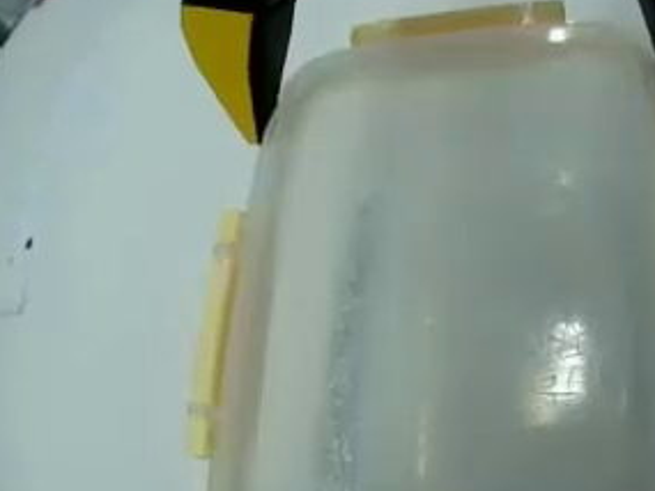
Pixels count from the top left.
Out of the white table at (47,414) and pixel (102,138), which one is the farther away?
A. the white table at (47,414) B. pixel (102,138)
B.
How far into the scene is pixel (127,301), counting from the camera?
A. 47.0 cm B. 24.6 cm C. 90.0 cm
B.
How far does the camera sit from pixel (44,235)?
A. 66.5 cm B. 32.5 cm C. 15.9 cm
B.
